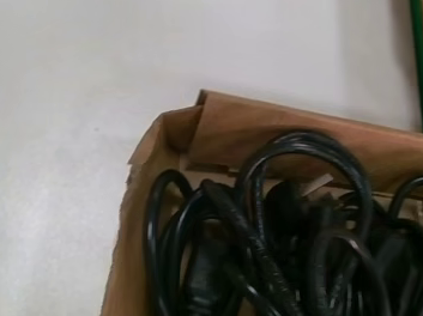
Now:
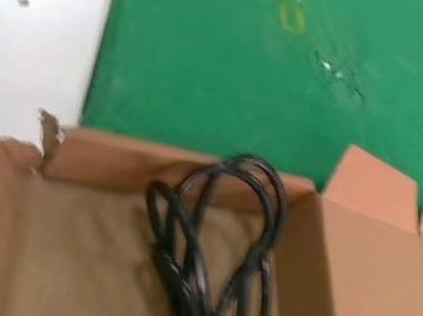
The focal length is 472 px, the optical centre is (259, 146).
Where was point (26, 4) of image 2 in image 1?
out of view
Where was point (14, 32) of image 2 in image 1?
out of view
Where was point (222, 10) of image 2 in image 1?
out of view
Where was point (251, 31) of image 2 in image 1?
out of view
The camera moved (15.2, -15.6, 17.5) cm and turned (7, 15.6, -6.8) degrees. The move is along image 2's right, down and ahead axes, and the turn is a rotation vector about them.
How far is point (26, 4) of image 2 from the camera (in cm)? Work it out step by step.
Match in image 1: out of view, so can't triangulate
Estimated depth ≈ 33.4 cm
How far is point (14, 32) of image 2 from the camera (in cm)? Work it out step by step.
Match in image 1: out of view, so can't triangulate
Estimated depth ≈ 31.9 cm
